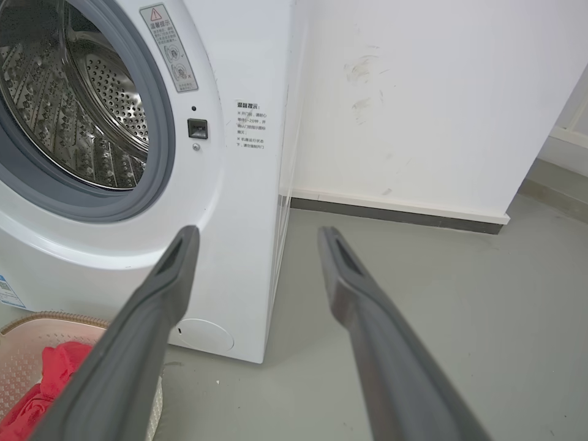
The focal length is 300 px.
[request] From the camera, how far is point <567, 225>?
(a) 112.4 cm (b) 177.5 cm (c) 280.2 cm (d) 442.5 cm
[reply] a
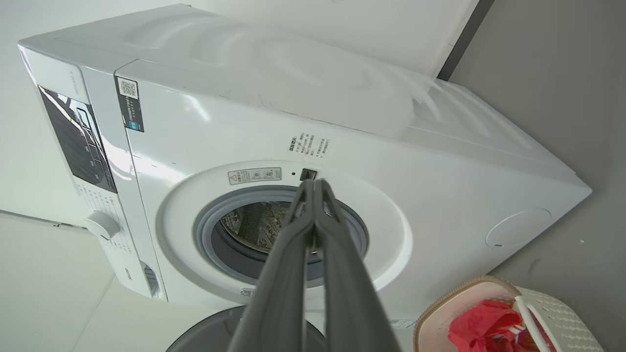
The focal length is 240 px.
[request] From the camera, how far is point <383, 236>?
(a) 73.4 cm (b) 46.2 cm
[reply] b
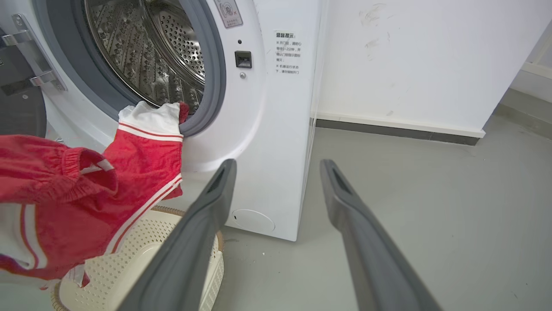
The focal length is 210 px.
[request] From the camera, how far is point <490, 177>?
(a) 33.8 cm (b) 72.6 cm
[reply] b
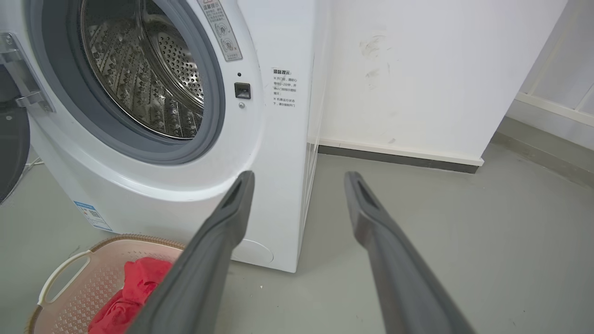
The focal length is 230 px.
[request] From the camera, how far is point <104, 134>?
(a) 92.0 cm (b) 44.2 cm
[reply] b
